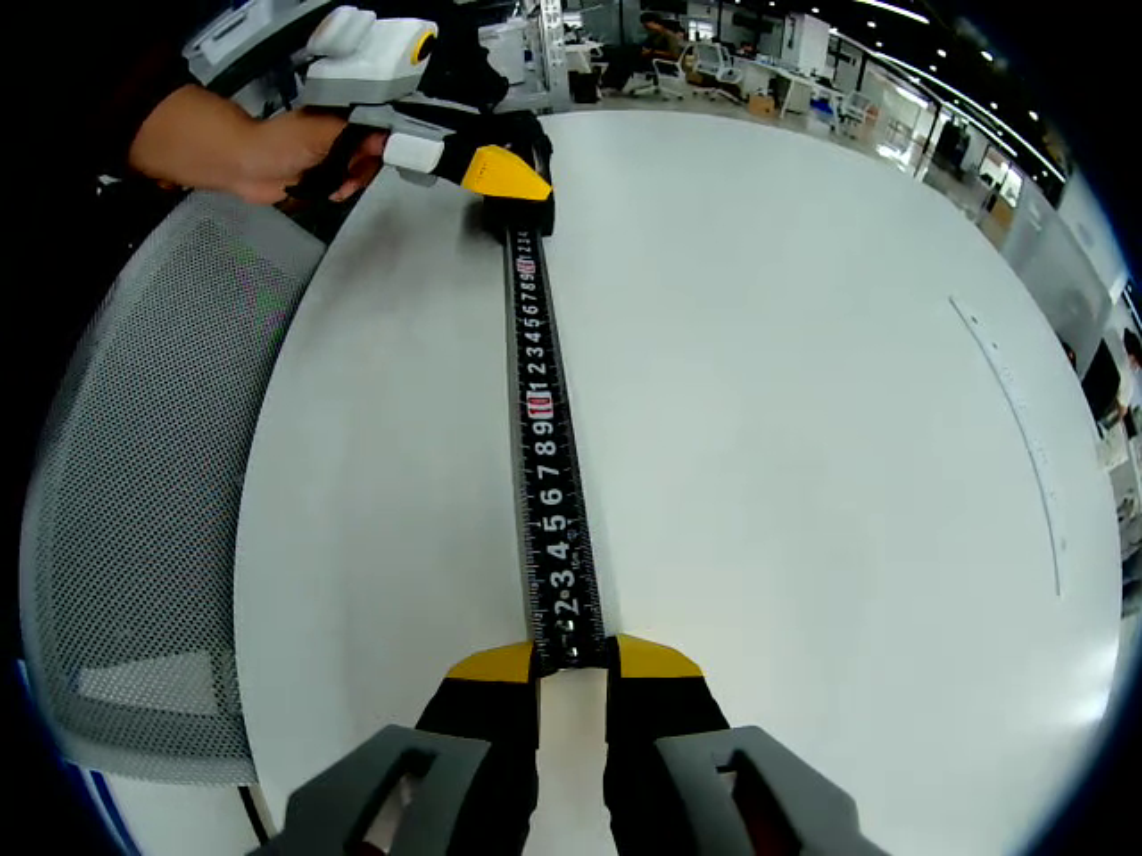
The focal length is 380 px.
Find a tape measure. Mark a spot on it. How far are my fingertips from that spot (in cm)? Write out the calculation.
Where the fingertips would meet: pixel (587, 625), depth ~ 12.5 cm
Tape measure: pixel (568, 633), depth ~ 10.8 cm
Forward = object depth - fingertip depth = 10.8 - 12.5 = -1.7 cm
Right of the fingertips ~ -0.6 cm
Down from the fingertips ~ -0.6 cm
Distance = sqrt(forward**2 + right**2 + down**2) = sqrt((-1.7)**2 + (-0.6)**2 + (-0.6)**2) = 1.9 cm
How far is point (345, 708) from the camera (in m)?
0.117
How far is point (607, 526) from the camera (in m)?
0.144
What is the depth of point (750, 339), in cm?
17.4
